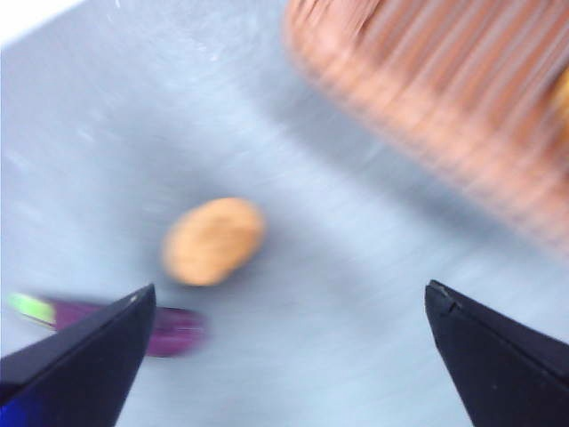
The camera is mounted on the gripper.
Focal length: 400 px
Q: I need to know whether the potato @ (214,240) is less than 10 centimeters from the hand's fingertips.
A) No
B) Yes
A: A) No
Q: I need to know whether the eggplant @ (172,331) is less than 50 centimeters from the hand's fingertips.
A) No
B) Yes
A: B) Yes
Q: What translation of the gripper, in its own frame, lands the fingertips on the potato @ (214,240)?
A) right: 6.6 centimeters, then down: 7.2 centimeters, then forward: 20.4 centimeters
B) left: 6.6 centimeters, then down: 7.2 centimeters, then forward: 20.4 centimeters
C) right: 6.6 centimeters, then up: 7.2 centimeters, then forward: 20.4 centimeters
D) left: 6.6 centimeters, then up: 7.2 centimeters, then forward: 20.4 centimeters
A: B) left: 6.6 centimeters, then down: 7.2 centimeters, then forward: 20.4 centimeters
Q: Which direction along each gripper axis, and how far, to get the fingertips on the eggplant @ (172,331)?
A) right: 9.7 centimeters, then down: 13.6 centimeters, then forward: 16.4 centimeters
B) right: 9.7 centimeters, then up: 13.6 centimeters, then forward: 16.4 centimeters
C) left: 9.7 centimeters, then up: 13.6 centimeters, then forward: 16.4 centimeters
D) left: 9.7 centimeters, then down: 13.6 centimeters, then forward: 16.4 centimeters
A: D) left: 9.7 centimeters, then down: 13.6 centimeters, then forward: 16.4 centimeters
